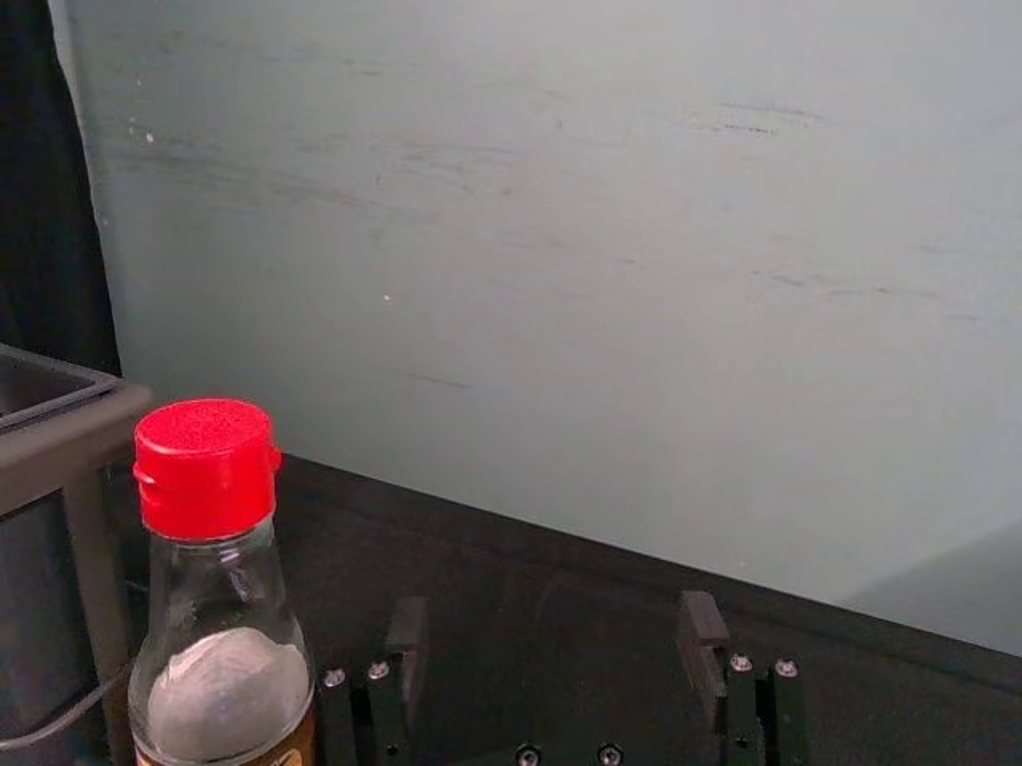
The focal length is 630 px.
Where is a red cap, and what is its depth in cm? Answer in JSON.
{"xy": [208, 458], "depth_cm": 13.2}
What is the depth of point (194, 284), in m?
0.807
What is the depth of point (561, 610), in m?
0.346
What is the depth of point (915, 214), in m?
0.547
